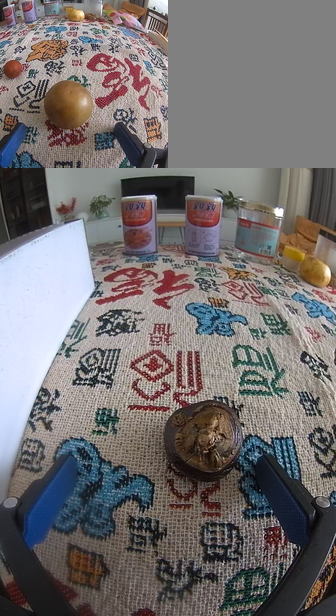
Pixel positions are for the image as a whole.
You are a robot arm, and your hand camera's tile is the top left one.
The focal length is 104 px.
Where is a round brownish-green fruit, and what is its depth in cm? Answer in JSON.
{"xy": [68, 104], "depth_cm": 8.3}
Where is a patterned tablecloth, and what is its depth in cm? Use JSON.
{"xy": [118, 71], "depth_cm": 16.2}
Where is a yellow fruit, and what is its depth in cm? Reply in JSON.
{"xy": [76, 15], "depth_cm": 31.0}
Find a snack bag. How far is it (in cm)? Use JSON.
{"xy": [125, 18], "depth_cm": 30.3}
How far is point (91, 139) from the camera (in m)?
0.102
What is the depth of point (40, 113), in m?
0.121
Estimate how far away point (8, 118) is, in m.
0.116
